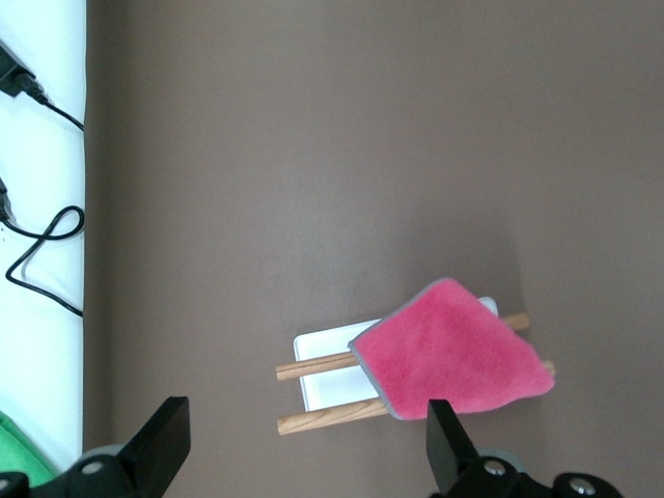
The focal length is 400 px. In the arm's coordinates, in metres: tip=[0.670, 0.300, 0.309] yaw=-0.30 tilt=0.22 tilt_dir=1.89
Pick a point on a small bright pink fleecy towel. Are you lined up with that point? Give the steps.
Small bright pink fleecy towel: pixel (441, 348)
Going straight down, the gripper lands at: (354, 340)
Gap right in the image ≈ 0.076 m
Gap up in the image ≈ -0.005 m
Image right, in the arm's axes = (cos(yaw), sin(yaw)) = (cos(-0.30), sin(-0.30)) = (0.955, -0.296)
Image up, in the arm's axes = (-sin(yaw), cos(yaw)) = (0.296, 0.955)
Move = gap right · image right + gap up · image up = 0.076 · (0.955, -0.296) + (-0.005) · (0.296, 0.955) = (0.071, -0.027) m
Target = tip + move = (0.670, 0.300) + (0.071, -0.027) = (0.741, 0.273) m
Length of the move = √(0.071² + (-0.027)²) = 0.076 m
Lined up (within 0.02 m)? 0.076 ≥ 0.02, so no
